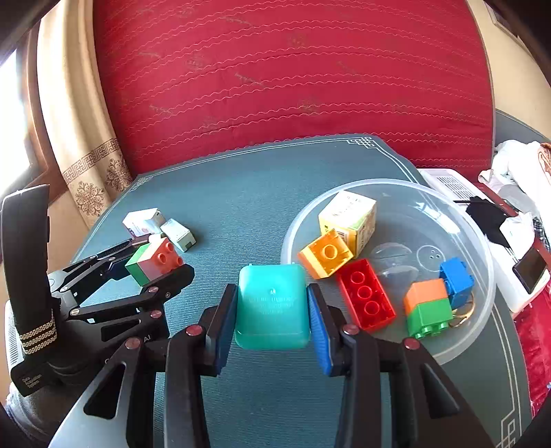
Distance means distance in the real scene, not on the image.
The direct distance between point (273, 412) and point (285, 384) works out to 2.7 cm.
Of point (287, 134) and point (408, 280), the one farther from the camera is point (287, 134).
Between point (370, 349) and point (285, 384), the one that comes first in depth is point (370, 349).
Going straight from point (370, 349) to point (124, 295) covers 29.9 cm.
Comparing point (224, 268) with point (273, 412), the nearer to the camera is point (273, 412).
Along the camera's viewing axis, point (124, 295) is 23.5 cm out.
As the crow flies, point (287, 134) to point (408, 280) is 56.2 cm.
